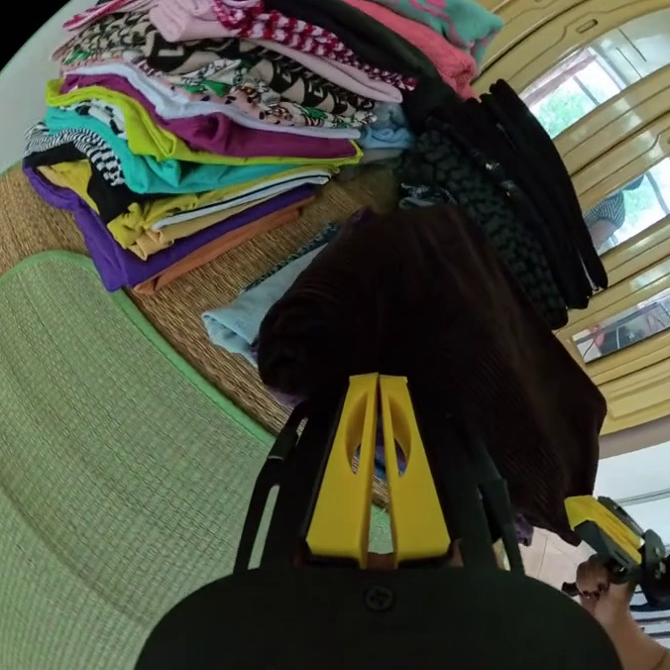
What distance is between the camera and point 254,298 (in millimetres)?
192

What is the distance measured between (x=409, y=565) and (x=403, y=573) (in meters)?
0.011

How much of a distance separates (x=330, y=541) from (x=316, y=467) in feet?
0.081

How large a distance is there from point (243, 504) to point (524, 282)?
0.524 m

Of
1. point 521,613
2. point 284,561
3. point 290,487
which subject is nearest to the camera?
point 521,613

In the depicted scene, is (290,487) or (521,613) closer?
(521,613)

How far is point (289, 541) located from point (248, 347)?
0.439ft

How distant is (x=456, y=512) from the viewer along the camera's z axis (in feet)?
0.189

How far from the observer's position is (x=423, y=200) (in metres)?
0.471

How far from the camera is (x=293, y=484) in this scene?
0.073m

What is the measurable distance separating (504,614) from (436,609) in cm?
1.4

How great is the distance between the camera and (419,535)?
54 millimetres

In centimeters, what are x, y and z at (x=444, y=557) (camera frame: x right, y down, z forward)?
(2.5, 5.3, 4.9)

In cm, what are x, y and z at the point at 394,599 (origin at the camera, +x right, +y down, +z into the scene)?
(1.0, 5.0, 3.6)

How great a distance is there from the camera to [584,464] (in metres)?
0.225

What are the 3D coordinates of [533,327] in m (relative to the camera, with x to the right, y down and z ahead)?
(0.254, -0.020, 0.304)

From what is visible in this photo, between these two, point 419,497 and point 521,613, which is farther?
point 419,497

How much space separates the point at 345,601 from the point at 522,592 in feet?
0.122

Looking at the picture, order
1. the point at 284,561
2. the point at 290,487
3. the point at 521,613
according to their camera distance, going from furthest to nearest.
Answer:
the point at 290,487 → the point at 284,561 → the point at 521,613

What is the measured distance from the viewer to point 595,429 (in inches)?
9.85

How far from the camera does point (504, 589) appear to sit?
3.2cm

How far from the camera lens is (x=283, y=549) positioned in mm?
55
